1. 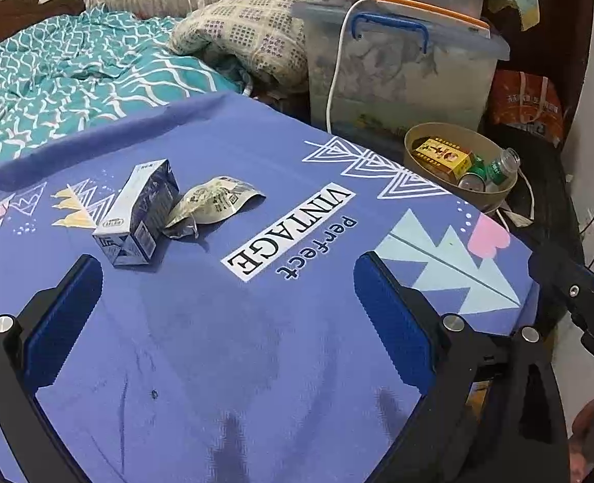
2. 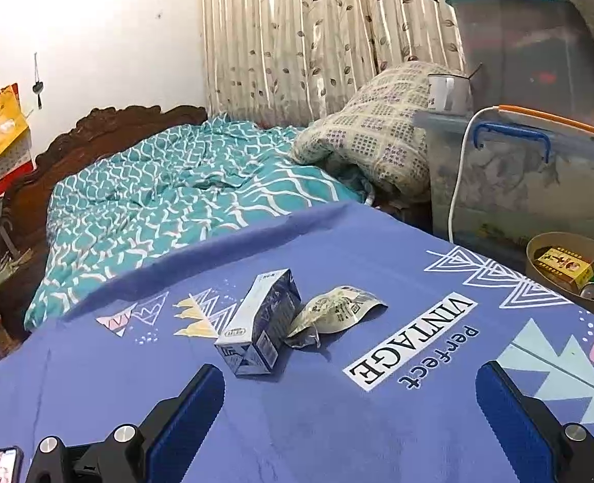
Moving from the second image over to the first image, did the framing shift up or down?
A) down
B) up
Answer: A)
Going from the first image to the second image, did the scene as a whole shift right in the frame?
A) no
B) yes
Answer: B)
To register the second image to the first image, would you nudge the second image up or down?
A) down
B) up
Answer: B)
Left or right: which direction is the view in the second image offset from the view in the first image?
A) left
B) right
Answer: A)
